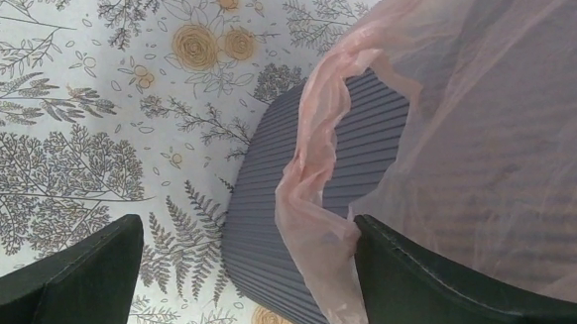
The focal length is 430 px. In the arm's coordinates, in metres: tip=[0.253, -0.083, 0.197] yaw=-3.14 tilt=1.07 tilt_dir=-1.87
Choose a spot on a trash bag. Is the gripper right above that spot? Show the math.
Trash bag: at (567, 126)
Going straight down, the gripper lands at: (129, 217)
Offset right in the image ≈ 0.066 m
Offset up in the image ≈ 0.027 m
Image right, in the arm's axes = (cos(yaw), sin(yaw)) = (cos(-3.14), sin(-3.14)) = (-1.000, -0.002)
Image up, in the arm's axes = (-sin(yaw), cos(yaw)) = (0.002, -1.000)
Move = offset right * image right + offset up * image up = 0.066 * (-1.000, -0.002) + 0.027 * (0.002, -1.000) = (-0.066, -0.027) m
Goal = tip + move = (0.253, -0.083) + (-0.066, -0.027) = (0.187, -0.110) m
Distance to move = sqrt((-0.066)^2 + (-0.027)^2) = 0.071 m
Lined up (within 0.02 m)? 0.071 >= 0.02, so no
